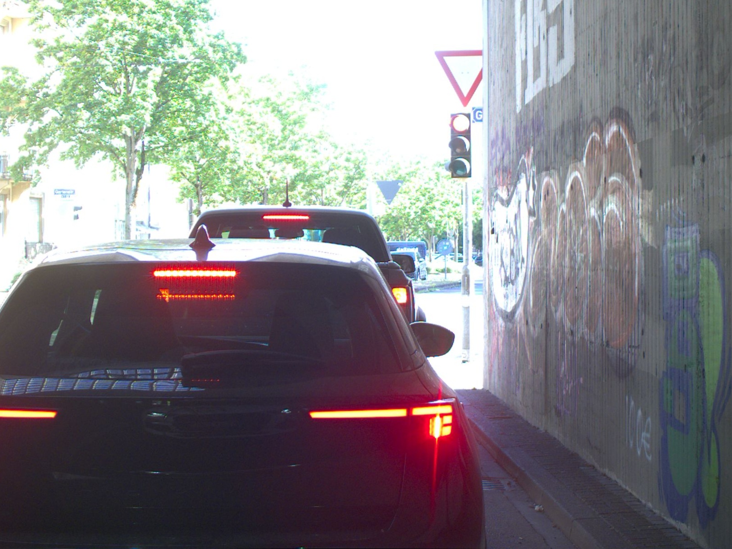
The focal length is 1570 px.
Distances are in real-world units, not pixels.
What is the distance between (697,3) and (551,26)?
4.54 meters

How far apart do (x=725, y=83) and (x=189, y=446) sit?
148 inches

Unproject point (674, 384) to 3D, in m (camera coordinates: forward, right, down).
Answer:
(8.29, 1.63, 0.58)

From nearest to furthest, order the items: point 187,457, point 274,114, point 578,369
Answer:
point 187,457 → point 578,369 → point 274,114

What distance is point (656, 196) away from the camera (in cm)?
855

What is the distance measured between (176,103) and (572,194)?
161ft

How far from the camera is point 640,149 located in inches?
354

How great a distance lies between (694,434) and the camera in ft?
25.4

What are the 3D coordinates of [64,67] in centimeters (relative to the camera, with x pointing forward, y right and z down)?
(6829, -1316, -898)

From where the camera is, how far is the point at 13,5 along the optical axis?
61.4 meters

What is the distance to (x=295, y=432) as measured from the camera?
14.1 ft

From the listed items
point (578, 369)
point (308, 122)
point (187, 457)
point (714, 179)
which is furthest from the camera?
point (308, 122)

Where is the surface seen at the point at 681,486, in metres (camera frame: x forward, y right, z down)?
(8.04, 1.61, 1.08)

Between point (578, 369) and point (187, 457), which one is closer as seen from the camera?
point (187, 457)

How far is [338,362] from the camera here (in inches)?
181

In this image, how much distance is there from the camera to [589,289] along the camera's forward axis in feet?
35.1

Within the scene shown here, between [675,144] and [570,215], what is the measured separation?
10.9ft

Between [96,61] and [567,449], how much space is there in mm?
44955

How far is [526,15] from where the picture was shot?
1373 centimetres

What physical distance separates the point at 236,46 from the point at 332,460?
173ft

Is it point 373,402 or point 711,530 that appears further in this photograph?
point 711,530

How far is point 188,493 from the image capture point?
426 centimetres
